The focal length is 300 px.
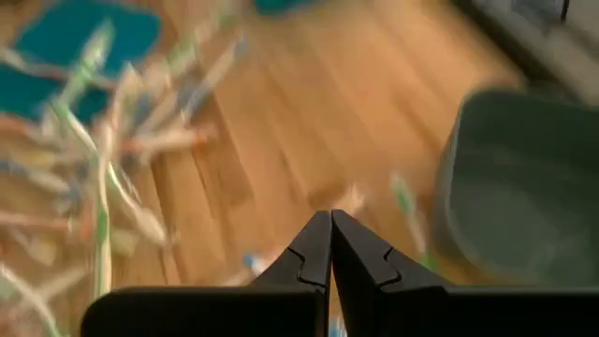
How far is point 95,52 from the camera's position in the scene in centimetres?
36.7

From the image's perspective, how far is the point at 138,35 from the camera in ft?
1.289

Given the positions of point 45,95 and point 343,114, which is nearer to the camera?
point 343,114

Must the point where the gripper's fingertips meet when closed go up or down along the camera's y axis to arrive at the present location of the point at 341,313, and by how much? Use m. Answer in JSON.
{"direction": "down", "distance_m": 0.099}

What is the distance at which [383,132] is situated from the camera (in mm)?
317

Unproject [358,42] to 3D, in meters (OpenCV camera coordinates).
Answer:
(0.065, -0.155, 0.371)

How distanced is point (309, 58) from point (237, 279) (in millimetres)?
259

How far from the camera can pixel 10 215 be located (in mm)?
275

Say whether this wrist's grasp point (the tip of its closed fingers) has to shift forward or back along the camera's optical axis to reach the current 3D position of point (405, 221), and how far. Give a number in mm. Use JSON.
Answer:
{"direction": "forward", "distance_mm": 167}

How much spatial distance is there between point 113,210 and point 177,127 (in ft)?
0.336

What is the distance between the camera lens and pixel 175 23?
1.318 feet

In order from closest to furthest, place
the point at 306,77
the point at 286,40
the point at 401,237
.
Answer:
the point at 401,237
the point at 306,77
the point at 286,40

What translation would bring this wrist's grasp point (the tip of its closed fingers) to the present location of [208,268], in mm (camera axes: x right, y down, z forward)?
(-97, 70, 159)

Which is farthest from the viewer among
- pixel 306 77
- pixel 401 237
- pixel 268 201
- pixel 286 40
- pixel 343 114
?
pixel 286 40

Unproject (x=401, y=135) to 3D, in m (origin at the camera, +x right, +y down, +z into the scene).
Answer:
(0.099, -0.035, 0.314)

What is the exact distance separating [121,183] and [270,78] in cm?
19.1

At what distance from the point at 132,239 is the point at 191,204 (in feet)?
0.193

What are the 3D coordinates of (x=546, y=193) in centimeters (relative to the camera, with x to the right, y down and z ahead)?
(22.2, 2.3, 27.7)

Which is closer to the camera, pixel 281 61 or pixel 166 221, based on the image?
pixel 166 221

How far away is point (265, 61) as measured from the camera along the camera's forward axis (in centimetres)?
36.6

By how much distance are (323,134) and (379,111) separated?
2.63 inches

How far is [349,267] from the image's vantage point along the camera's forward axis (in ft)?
0.251

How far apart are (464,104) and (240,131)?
215 millimetres

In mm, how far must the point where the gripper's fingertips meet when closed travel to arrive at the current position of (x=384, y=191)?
191

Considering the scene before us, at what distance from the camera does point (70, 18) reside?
414mm

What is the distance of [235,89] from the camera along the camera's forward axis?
350 millimetres

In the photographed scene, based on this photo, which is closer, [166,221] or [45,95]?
[166,221]
